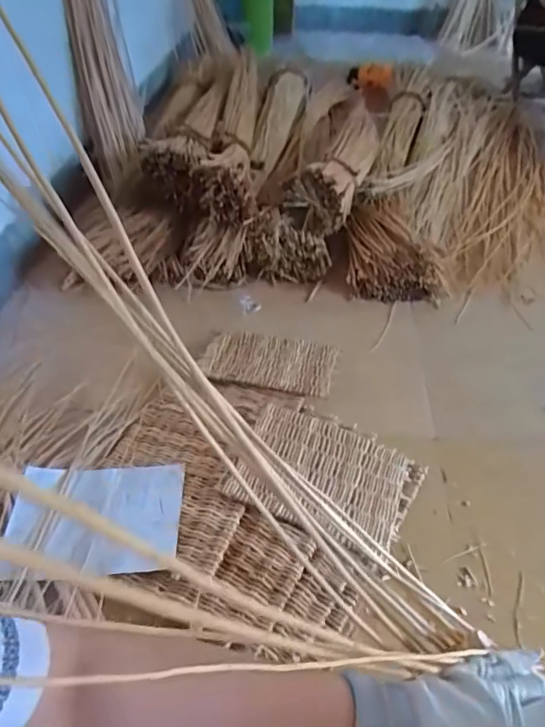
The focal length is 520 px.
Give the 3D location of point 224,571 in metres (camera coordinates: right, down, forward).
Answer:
(-0.083, 0.360, 0.906)

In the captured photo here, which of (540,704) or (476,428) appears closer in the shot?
(540,704)

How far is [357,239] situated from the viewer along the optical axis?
163.4 centimetres

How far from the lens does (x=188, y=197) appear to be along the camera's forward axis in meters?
1.602

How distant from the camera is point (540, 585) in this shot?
0.959m

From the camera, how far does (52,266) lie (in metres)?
1.472

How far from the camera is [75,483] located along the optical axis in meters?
1.029

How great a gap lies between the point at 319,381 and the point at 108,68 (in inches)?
46.54

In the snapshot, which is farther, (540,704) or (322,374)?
(322,374)

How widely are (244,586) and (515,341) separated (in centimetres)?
98.2

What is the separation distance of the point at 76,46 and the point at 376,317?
1.146 metres

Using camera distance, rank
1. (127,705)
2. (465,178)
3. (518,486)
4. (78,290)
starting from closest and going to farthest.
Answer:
(127,705) < (518,486) < (78,290) < (465,178)

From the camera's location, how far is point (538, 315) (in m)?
1.517

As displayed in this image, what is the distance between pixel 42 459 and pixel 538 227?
70.47 inches

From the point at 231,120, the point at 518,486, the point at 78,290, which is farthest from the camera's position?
the point at 231,120

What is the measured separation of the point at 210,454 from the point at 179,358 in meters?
0.729

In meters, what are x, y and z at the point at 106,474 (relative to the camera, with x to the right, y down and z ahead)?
(-0.334, 0.223, 1.050)

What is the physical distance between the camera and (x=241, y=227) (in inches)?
60.88

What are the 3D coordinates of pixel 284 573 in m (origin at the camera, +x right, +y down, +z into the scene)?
(0.021, 0.362, 0.902)

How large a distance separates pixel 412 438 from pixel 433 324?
412mm

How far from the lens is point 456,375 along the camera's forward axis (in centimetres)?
129.9

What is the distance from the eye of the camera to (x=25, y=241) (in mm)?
1441

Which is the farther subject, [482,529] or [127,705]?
[482,529]
